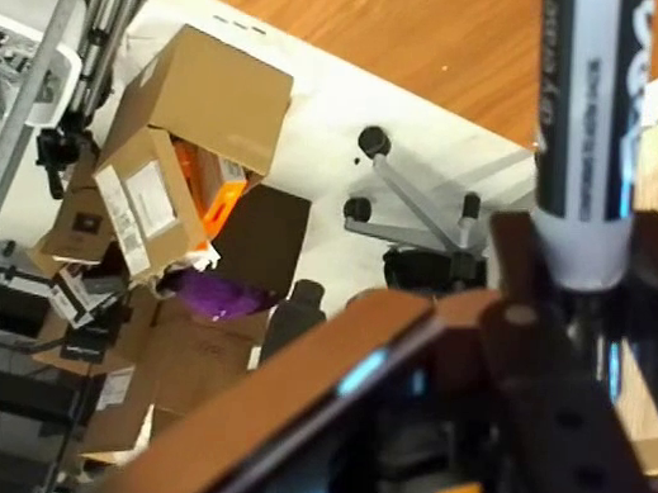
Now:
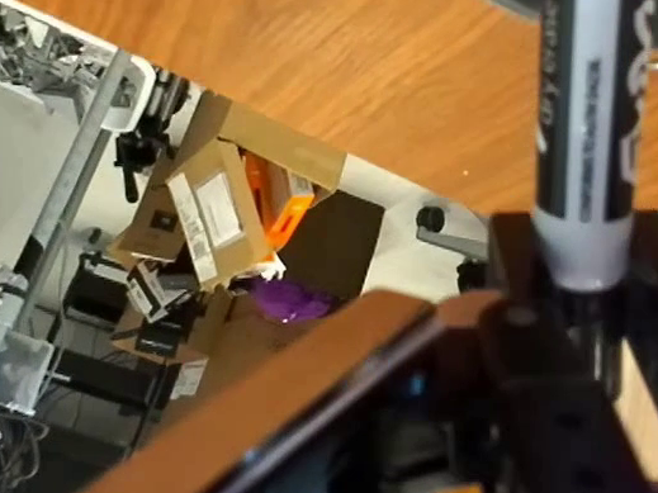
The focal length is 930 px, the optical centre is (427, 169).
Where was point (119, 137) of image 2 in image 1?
[41, 134]
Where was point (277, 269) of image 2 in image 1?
[210, 258]
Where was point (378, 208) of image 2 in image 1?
[305, 202]
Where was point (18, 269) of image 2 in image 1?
out of view
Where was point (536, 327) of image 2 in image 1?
on the gripper
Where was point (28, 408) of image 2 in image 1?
out of view
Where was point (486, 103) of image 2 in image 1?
out of view
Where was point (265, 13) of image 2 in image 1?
out of view
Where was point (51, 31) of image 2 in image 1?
out of view
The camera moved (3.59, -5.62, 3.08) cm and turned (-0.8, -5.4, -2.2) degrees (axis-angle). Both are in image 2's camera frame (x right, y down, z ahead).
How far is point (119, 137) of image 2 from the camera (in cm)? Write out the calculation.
Match in image 1: (41, 134)
Lens distortion: small
With the camera's turn undone = (41, 134) rotated by (0.8, 5.4, 2.2) degrees = (142, 110)
Shift in y = 110 - 137 = -27 px
Pixels from centre = 110 - 169 = -59 px
Depth = (focal length * move down - pixels from centre * move ahead) / shift = (930 * (-5.62) - (-59) * 3.08) / (-27) = (-5226.6 - (-181.72)) / (-27) = -5044.88 / (-27) = 186.8 cm
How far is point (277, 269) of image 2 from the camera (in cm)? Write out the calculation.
Match in image 1: (210, 258)
Lens distortion: small
With the camera's turn undone = (210, 258) rotated by (0.8, 5.4, 2.2) degrees = (298, 237)
Shift in y = 237 - 269 = -32 px
Pixels from centre = 237 - 169 = 68 px
Depth = (focal length * move down - pixels from centre * move ahead) / shift = (930 * (-5.62) - 68 * 3.08) / (-32) = (-5226.6 - 209.44) / (-32) = -5436.04 / (-32) = 169.9 cm
